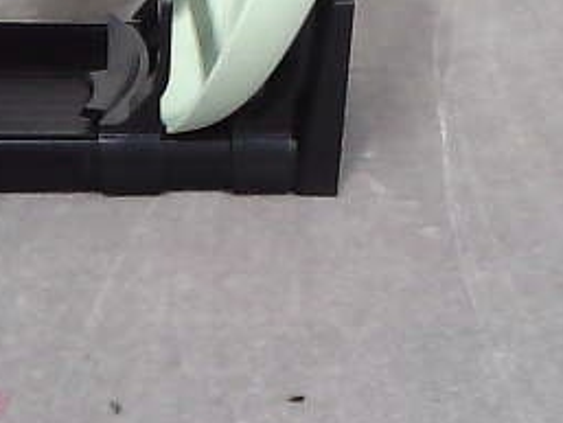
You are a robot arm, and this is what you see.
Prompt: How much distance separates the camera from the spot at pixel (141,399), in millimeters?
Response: 282 millimeters.

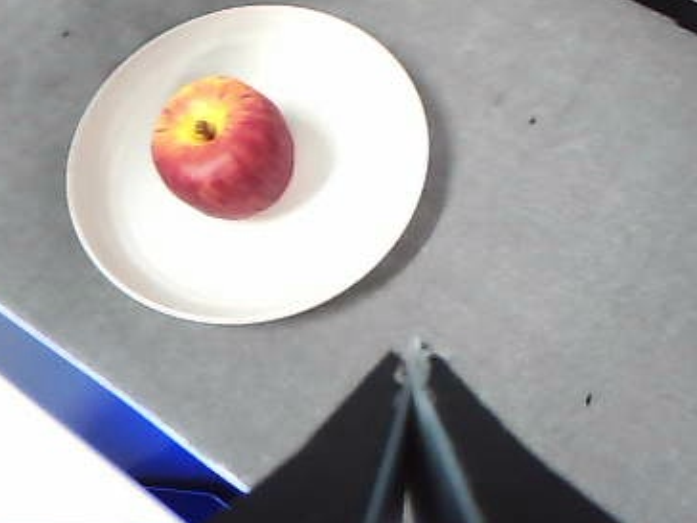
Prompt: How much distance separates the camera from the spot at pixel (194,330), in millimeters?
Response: 476 millimeters.

